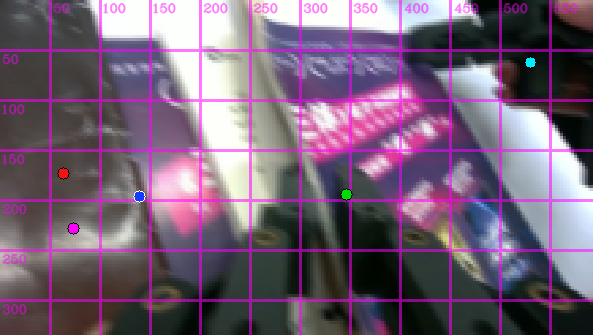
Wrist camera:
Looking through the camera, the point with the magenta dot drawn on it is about 9 cm away.
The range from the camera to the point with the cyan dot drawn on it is 17 cm.
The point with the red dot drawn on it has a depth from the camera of 9 cm.
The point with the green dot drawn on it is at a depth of 8 cm.
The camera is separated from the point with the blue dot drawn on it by 10 cm.
